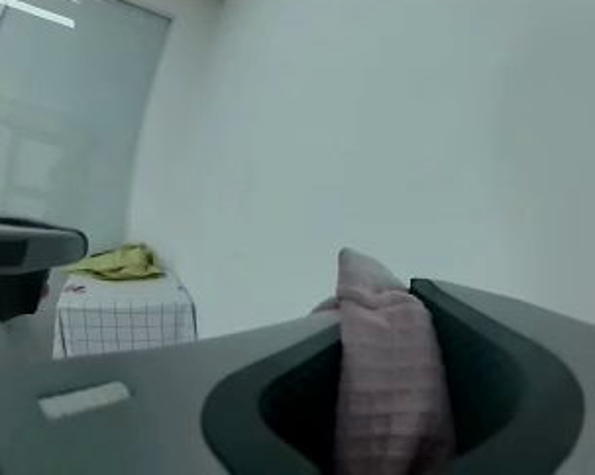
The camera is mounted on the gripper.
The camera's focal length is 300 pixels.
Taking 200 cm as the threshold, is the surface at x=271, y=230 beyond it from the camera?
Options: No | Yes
No
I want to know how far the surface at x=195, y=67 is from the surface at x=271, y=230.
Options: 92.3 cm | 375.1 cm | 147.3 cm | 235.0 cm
147.3 cm
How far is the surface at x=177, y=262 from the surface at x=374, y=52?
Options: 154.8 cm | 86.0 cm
154.8 cm
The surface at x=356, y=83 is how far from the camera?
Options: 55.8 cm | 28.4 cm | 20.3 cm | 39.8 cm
55.8 cm
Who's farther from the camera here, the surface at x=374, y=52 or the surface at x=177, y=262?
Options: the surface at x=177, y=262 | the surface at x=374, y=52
the surface at x=177, y=262
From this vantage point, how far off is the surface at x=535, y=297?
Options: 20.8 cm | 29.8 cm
29.8 cm
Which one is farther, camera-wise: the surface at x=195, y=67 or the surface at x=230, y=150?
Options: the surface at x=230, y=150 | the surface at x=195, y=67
the surface at x=195, y=67
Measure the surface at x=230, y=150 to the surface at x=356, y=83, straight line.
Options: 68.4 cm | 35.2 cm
68.4 cm
